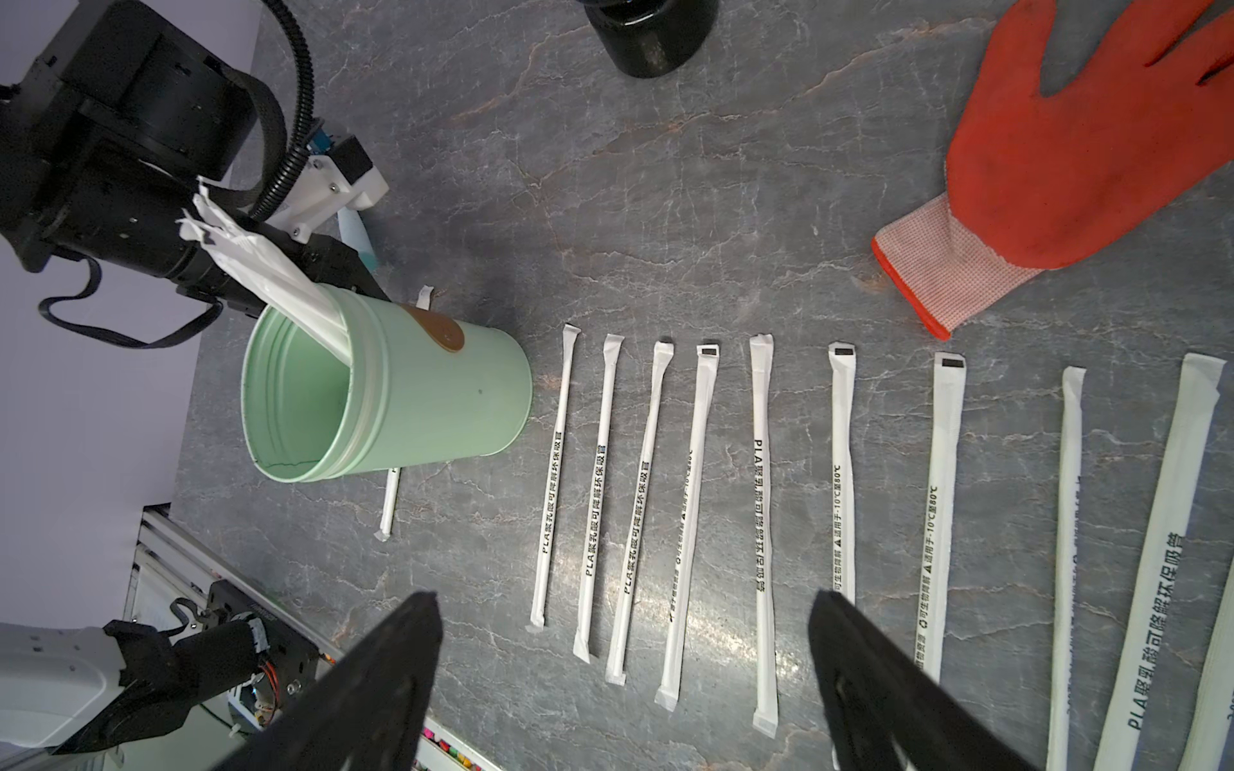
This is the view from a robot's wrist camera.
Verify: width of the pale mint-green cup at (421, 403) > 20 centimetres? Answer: no
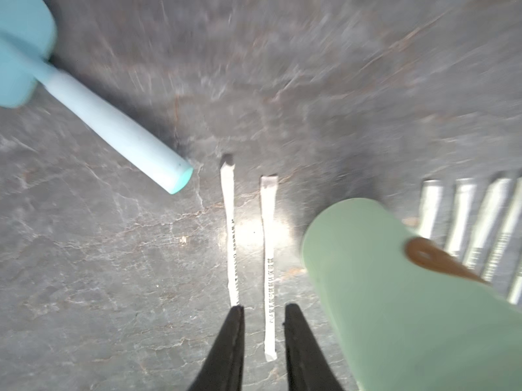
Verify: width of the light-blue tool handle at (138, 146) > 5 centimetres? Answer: no
